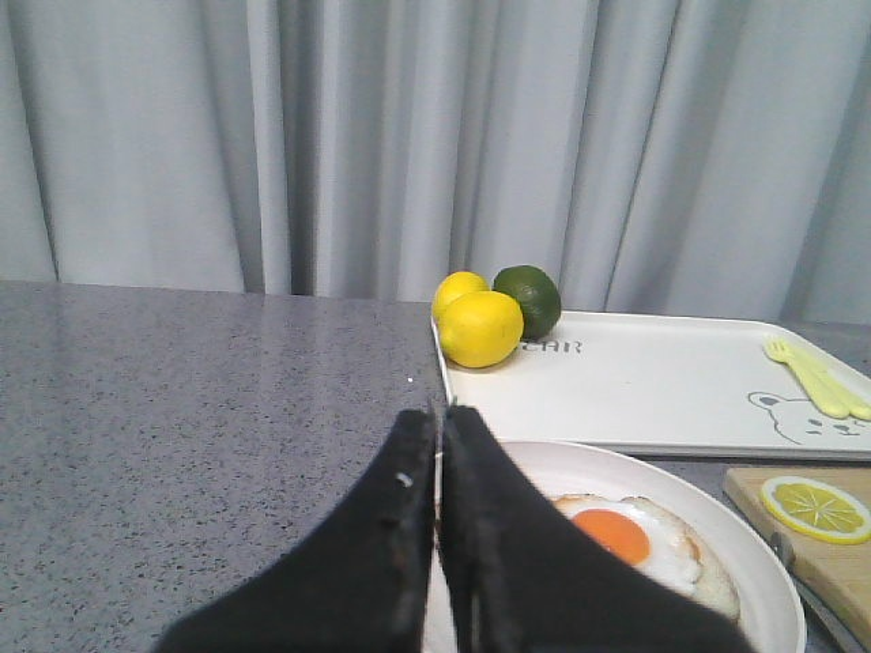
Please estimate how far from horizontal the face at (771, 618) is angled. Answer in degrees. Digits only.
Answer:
58
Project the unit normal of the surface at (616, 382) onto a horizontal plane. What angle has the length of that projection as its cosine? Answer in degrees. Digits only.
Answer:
89
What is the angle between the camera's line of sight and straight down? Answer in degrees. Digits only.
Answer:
69
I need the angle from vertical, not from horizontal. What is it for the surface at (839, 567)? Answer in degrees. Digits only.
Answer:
86
